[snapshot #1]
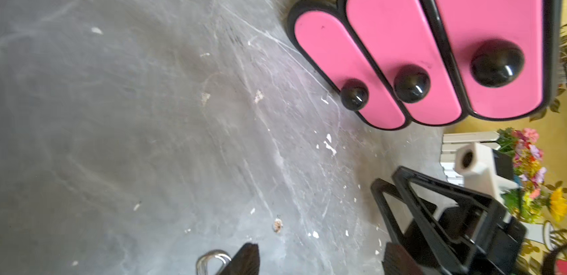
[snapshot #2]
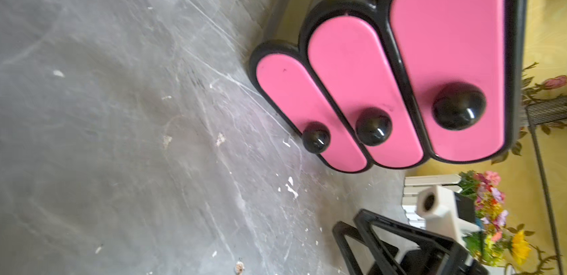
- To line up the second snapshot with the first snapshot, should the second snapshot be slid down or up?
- Up
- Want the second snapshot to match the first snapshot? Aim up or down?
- Down
